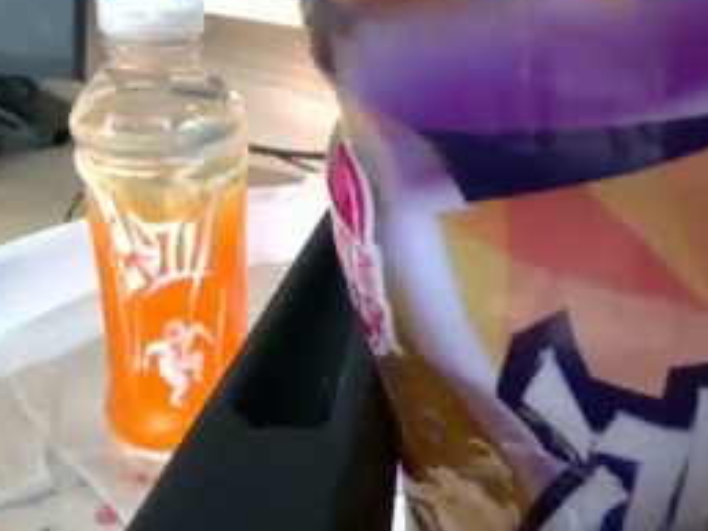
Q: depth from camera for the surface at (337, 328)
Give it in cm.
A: 9.9 centimetres
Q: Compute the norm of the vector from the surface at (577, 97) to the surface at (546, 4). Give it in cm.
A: 0.6 centimetres
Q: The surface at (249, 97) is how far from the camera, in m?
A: 0.784 metres
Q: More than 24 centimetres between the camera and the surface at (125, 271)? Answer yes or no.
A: Yes
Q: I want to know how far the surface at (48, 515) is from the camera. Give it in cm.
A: 43.2 centimetres
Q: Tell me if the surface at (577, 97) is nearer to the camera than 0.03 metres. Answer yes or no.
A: No
